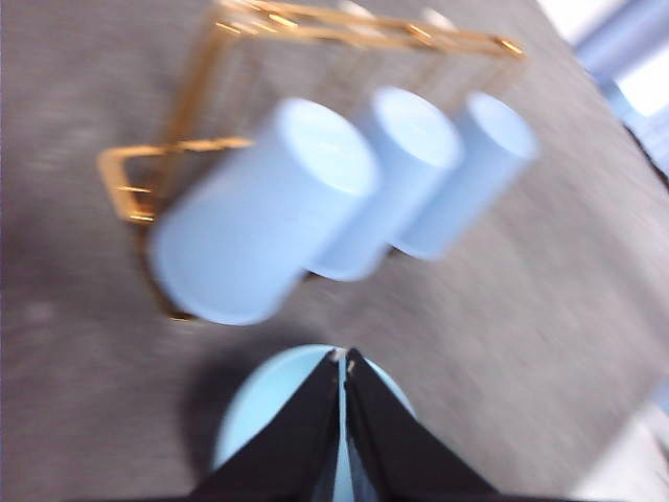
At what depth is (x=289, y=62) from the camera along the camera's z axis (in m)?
0.47

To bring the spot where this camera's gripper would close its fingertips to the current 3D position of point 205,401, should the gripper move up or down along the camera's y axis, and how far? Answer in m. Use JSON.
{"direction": "down", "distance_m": 0.061}

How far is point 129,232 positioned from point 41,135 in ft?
0.28

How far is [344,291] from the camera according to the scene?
1.247 ft

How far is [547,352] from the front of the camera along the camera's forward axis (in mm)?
473

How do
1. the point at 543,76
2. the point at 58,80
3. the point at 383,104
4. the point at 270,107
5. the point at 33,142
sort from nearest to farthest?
1. the point at 383,104
2. the point at 33,142
3. the point at 58,80
4. the point at 270,107
5. the point at 543,76

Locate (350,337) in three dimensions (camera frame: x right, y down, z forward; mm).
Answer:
(6, 66, 363)

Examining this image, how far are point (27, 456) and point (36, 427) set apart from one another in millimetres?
14

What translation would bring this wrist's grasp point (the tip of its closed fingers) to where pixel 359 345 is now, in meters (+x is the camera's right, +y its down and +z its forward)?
(0.012, 0.043, 0.240)

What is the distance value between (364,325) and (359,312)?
11 mm

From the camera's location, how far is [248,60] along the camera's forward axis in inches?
17.54

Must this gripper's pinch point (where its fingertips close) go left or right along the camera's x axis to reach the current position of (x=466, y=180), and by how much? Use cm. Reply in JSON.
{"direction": "right", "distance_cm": 8.2}

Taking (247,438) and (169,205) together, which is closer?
(247,438)

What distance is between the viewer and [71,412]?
0.826 ft

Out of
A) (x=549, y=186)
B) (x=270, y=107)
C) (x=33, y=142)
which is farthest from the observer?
(x=549, y=186)

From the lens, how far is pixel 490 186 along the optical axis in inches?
12.73

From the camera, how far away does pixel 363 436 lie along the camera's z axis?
0.286 feet

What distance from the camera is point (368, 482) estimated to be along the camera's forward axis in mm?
86

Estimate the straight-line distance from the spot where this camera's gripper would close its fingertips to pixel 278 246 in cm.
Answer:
11.6

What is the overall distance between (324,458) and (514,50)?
0.992ft

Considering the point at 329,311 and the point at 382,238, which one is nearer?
the point at 382,238

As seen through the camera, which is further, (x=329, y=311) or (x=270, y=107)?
(x=270, y=107)

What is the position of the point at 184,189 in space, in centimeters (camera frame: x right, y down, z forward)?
(-11.6, -4.5, 34.9)

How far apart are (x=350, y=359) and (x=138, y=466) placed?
20.1 cm

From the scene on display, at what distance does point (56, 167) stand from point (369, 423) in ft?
0.99

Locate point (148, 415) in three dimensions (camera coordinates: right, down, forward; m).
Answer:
(-0.109, 0.093, 0.270)

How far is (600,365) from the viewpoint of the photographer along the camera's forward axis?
1.671 ft
